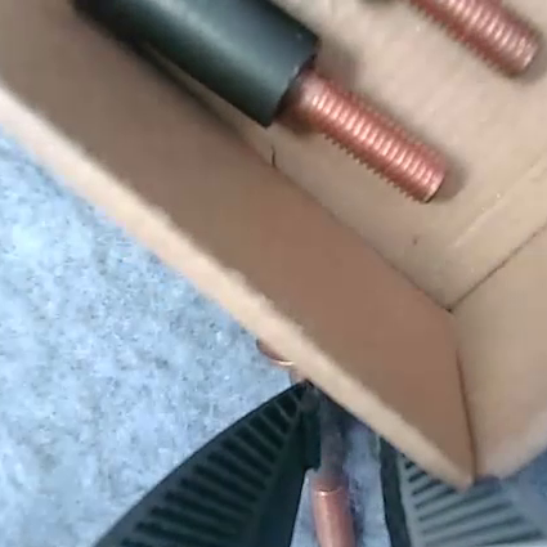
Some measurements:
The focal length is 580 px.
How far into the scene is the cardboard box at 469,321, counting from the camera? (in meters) 0.114 meters, roughly.
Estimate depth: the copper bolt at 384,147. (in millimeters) Estimated at 100 millimeters.
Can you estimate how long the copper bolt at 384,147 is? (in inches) It comes to about 1.2 inches.
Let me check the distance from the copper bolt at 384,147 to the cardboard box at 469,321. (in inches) Looks like 1.5 inches.
